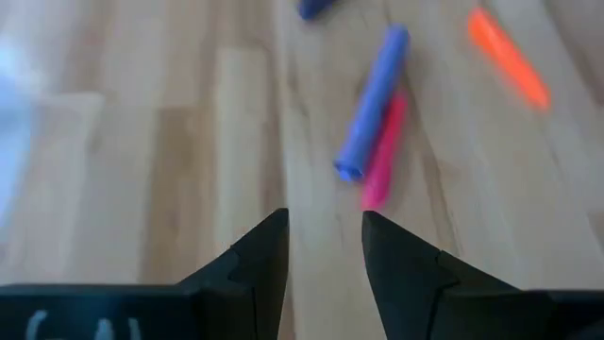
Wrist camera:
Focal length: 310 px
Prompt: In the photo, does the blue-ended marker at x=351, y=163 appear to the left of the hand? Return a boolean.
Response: False

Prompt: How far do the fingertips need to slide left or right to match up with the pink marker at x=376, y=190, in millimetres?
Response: Right 33 millimetres.

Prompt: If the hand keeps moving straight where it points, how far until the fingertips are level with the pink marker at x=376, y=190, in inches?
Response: Around 2.9 inches.

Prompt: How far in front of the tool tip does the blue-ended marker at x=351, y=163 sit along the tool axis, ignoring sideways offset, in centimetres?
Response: Around 7.7 centimetres.

